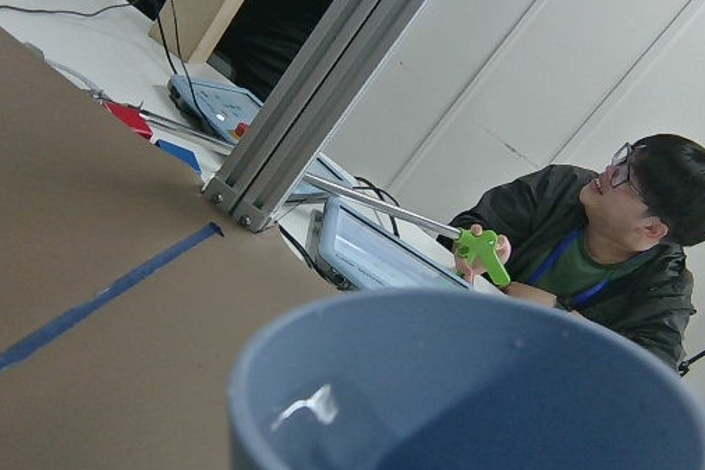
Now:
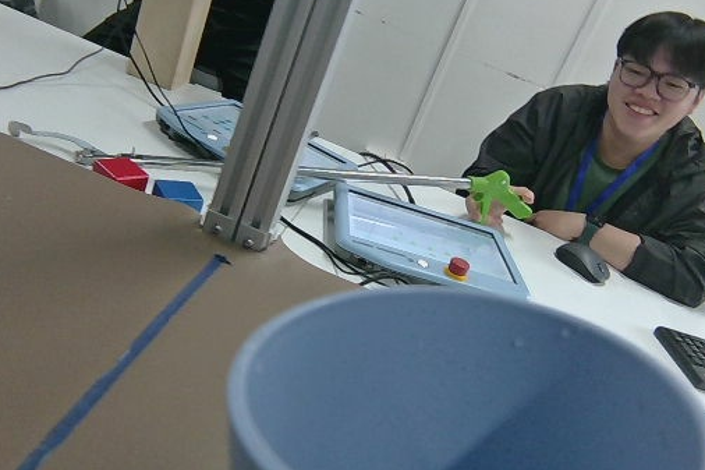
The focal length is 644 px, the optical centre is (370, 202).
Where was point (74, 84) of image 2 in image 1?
[95, 29]
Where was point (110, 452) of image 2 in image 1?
[69, 385]
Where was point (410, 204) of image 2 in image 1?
[395, 236]
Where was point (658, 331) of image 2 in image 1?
hidden
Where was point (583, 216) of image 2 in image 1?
[553, 297]
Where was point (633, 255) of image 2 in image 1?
hidden
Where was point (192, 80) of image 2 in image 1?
[209, 61]
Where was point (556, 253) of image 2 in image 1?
hidden
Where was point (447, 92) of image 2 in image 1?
[444, 147]
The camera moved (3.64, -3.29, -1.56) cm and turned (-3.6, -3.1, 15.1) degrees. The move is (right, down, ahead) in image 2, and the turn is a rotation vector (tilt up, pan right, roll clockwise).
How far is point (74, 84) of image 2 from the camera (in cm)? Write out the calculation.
Match in image 1: (95, 29)
Lens distortion: small
Without the rotation = (95, 29) rotated by (3.6, 3.1, -15.1) degrees = (91, 63)
Parallax in y = 63 - 84 = -21 px
Pixels from centre = 63 - 202 = -139 px
Depth = (focal length * move down - pixels from centre * move ahead) / parallax = (644 * (-3.29) - (-139) * (-1.56)) / (-21) = (-2118.76 - 216.84) / (-21) = -2335.6 / (-21) = 111.2 cm
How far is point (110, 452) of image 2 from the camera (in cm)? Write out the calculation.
Match in image 1: (69, 385)
Lens distortion: small
Without the rotation = (69, 385) rotated by (3.6, 3.1, -15.1) degrees = (165, 403)
Parallax in x = 165 - 110 = 55 px
Pixels from centre = 165 - 370 = -205 px
Depth = (focal length * move right - pixels from centre * move ahead) / parallax = (644 * 3.64 - (-205) * (-1.56)) / 55 = (2344.16 - 319.8) / 55 = 2024.36 / 55 = 36.8 cm
